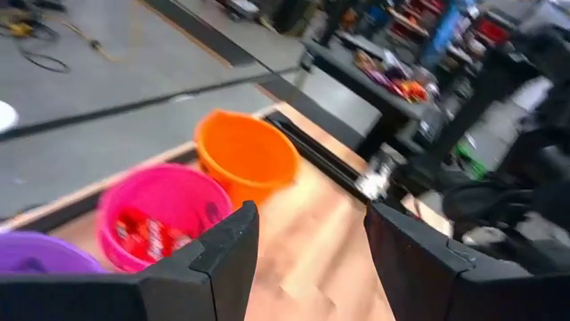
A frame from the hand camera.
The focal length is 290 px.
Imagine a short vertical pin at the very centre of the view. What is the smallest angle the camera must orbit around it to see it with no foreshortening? Approx. 36 deg
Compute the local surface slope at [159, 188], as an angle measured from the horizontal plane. Approx. 76 deg
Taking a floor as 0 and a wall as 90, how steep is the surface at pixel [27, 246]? Approx. 82 deg
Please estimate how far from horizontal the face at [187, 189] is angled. Approx. 78 deg
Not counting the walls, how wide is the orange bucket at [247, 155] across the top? Approx. 6.0 inches
